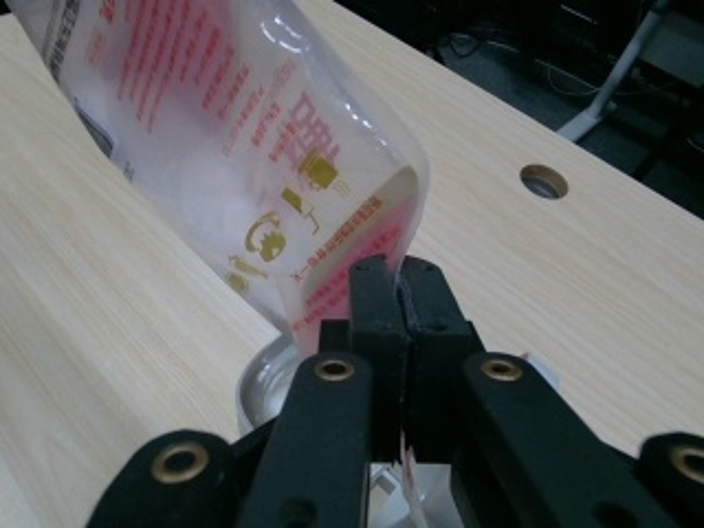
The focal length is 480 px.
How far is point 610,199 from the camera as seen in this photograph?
474mm

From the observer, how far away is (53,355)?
0.306 meters

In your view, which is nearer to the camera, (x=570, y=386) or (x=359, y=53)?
(x=570, y=386)

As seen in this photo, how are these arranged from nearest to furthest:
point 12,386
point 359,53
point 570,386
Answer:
point 12,386, point 570,386, point 359,53

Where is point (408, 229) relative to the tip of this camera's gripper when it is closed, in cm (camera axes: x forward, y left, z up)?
(1.0, -0.6, 1.5)

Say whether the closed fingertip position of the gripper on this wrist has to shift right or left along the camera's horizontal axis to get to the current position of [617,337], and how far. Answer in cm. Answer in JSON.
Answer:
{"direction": "right", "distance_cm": 20.0}

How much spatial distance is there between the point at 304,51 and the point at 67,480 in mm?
273

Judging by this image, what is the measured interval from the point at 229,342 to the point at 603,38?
197.3 cm

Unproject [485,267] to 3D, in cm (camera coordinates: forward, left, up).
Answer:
(40.0, -11.1, -0.3)

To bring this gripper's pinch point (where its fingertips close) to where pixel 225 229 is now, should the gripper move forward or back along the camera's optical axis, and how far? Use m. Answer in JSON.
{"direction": "forward", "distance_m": 0.048}

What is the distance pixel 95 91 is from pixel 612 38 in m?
2.042

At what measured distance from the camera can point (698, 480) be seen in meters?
0.053

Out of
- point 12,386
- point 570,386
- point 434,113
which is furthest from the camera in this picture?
point 434,113

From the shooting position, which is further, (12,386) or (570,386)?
(570,386)

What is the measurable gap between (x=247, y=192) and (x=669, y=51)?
5.529 ft

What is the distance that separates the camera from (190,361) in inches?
12.47

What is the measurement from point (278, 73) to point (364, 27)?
0.549 meters

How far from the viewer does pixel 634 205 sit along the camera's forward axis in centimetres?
47.2

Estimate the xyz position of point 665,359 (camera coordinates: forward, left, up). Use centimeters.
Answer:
(36.9, -24.3, -7.4)

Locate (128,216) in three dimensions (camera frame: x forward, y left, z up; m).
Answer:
(0.380, 0.178, 0.038)

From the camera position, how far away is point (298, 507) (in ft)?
0.159

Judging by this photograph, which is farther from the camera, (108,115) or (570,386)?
(570,386)

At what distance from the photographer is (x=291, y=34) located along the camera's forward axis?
4.49 inches

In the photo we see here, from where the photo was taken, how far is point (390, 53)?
0.577 metres

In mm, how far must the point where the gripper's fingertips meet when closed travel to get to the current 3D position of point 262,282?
62

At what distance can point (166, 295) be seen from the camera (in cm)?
34.3

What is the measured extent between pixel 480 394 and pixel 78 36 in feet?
0.542
